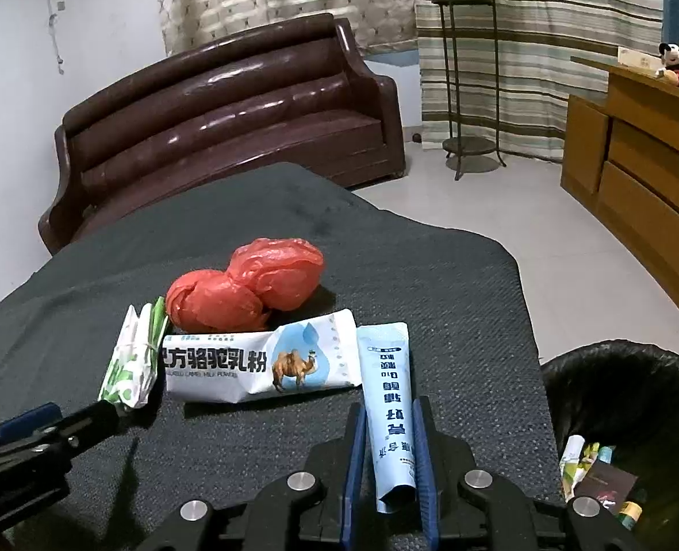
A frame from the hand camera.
Estimate depth: the spot at (405, 288). Answer: 202 mm.
Looking at this photo, is the spot at (105, 311) farther from the camera than the spot at (501, 126)? Write 1 for yes and 0 for no. Answer: 0
When you look at this photo, can you tell me which of the two, the spot at (359, 33) or the spot at (467, 52), is positioned farther away from the camera that took it? Answer: The spot at (359, 33).
Where along the depth axis is the spot at (673, 327), counting from the camera? Answer: 712 mm.
